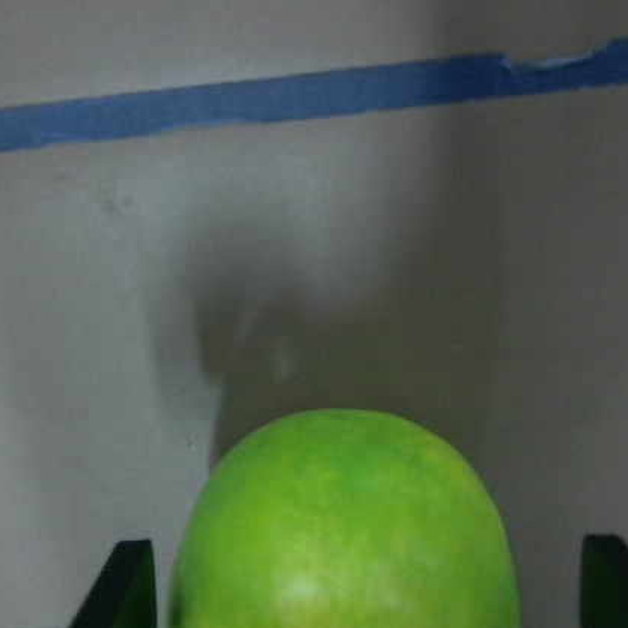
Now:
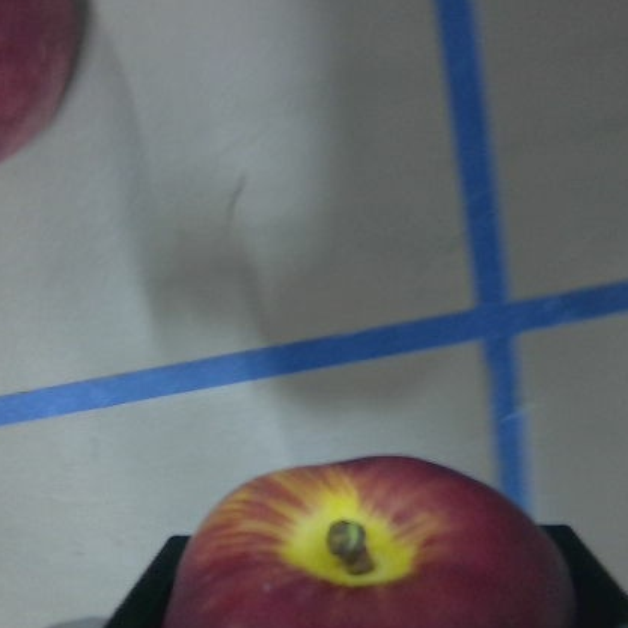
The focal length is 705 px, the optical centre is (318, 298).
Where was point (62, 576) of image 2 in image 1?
out of view
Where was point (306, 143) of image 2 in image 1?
out of view
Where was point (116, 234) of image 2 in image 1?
out of view
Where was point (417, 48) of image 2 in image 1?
out of view
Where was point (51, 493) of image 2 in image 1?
out of view
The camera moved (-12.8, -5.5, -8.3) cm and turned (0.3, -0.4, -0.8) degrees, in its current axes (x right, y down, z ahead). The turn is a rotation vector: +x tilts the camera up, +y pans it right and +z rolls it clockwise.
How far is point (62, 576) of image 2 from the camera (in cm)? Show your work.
Match in image 1: out of view, so can't triangulate
Estimated depth ≈ 27.1 cm
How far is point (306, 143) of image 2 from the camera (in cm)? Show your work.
Match in image 1: out of view, so can't triangulate
Estimated depth ≈ 21.9 cm
